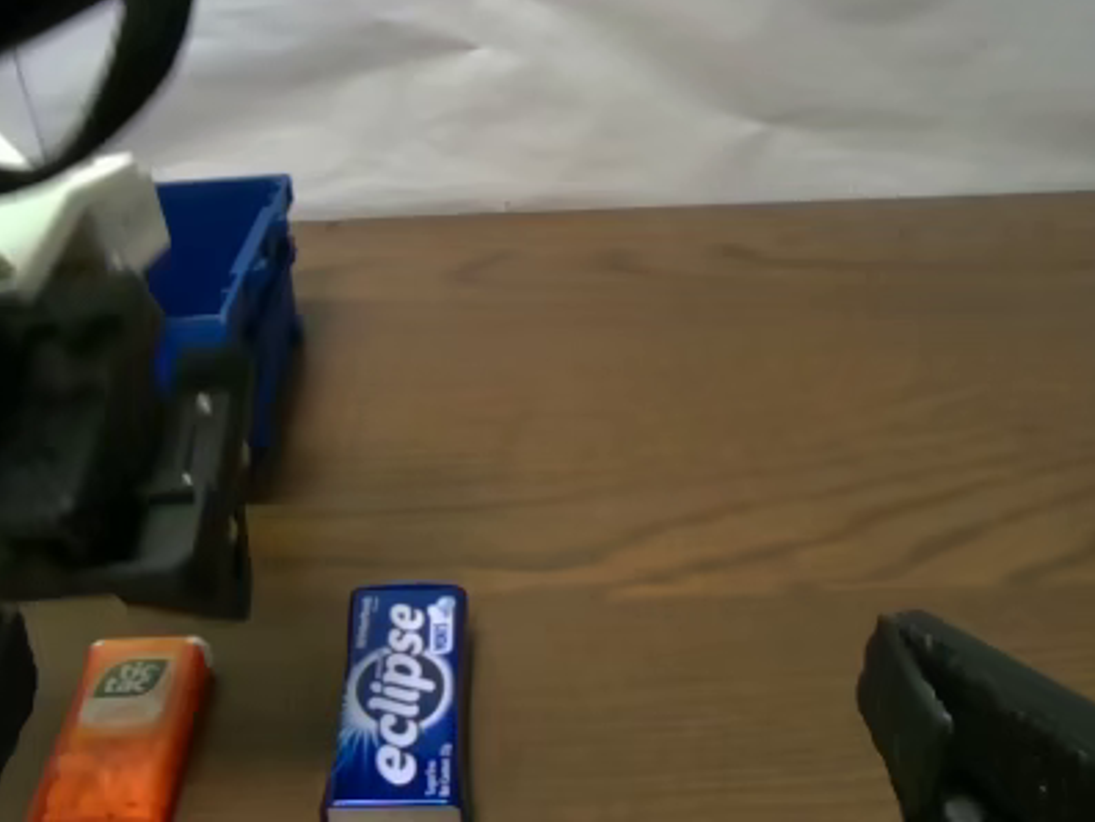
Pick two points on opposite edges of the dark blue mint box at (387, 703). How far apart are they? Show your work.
Actual span ≈ 3.6 cm
Opposite edges: (343, 703), (467, 703)
Span in the image = 467 - 343 = 124 px
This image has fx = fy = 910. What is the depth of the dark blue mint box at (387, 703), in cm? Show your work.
Depth = focal length × actual span / span in the image = 910 × 3.6 / 124 = 26.4 cm
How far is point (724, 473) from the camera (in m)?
0.38
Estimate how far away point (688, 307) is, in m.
0.50
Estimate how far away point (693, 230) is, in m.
0.58
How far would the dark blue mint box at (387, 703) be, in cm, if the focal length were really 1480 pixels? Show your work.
Depth = focal length × actual span / span in the image = 1480 × 3.6 / 124 = 43.0 cm
